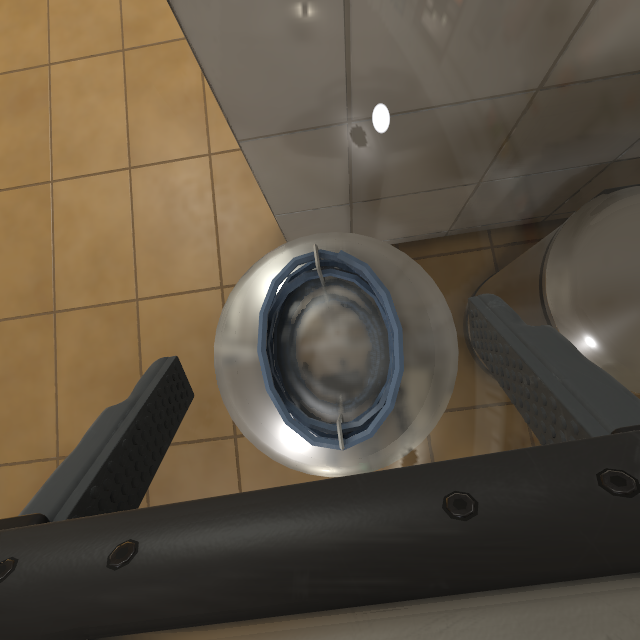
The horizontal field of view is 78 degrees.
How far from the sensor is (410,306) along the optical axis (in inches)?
10.92

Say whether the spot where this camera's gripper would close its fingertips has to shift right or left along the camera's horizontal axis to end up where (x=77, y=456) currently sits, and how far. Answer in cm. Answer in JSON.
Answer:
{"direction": "left", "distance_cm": 6.7}

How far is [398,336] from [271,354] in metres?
0.085

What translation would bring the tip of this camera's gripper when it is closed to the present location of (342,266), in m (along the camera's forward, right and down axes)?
(0.117, 0.014, -0.048)

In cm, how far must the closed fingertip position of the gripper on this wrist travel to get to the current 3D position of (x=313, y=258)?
11.1

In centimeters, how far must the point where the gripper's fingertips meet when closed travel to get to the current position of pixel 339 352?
12.6

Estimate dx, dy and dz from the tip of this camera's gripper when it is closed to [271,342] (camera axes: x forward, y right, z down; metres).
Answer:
(0.111, -0.033, 0.004)

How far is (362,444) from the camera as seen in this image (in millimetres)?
266

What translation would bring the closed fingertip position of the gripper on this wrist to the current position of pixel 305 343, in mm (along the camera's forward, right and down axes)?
(128, -11, 5)

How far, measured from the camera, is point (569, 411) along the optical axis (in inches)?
3.27

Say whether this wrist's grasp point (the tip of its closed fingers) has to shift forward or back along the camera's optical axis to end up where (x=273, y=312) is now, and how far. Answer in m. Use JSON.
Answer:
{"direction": "forward", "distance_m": 0.104}

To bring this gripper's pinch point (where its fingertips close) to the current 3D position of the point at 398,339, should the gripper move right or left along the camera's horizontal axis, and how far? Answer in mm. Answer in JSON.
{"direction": "right", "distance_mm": 45}

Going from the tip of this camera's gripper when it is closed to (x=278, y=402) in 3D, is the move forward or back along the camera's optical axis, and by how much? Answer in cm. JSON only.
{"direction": "forward", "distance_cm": 8.3}

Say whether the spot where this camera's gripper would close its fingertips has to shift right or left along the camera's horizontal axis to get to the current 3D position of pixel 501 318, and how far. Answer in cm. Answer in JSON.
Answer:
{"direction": "right", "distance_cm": 5.6}

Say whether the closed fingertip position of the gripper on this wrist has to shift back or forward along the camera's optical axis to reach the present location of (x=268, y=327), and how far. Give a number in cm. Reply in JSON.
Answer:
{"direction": "forward", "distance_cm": 10.2}

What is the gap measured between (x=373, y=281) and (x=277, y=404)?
3.67 inches

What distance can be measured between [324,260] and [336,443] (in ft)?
0.395

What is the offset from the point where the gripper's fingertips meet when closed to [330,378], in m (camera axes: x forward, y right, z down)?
(0.122, 0.006, 0.029)

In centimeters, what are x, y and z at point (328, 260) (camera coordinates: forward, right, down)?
(27.1, 0.6, -4.1)

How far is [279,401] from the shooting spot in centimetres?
23.6
